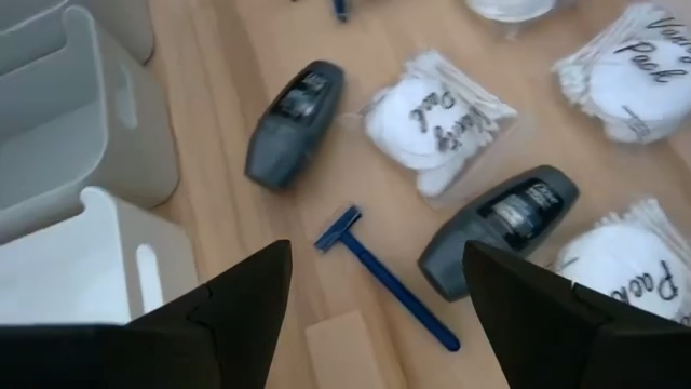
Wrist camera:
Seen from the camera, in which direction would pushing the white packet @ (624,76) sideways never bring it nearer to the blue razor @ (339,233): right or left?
Right.

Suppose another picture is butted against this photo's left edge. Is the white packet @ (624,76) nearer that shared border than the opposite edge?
No.

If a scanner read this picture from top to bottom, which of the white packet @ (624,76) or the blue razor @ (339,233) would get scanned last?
The blue razor.

